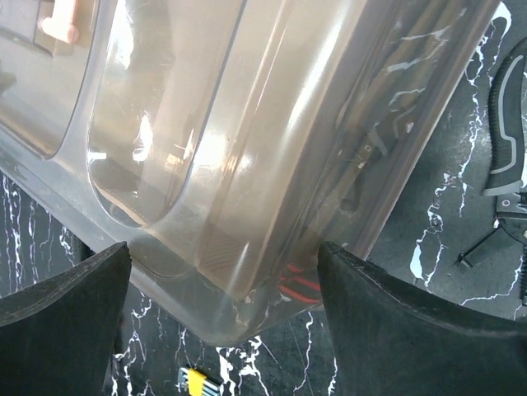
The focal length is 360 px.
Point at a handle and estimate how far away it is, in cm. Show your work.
Pixel: (504, 183)
Edge pixels: (502, 194), (510, 50)
Size in pixels = √((510 − 502)² + (194 − 50)²) = 144 px
Physical size ≈ 9.7 cm
Depth = focal length × physical size ÷ size in pixels = 360 × 9.7 ÷ 144 = 24.2 cm
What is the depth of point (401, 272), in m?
0.289
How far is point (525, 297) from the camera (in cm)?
24.3
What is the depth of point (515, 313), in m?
0.249
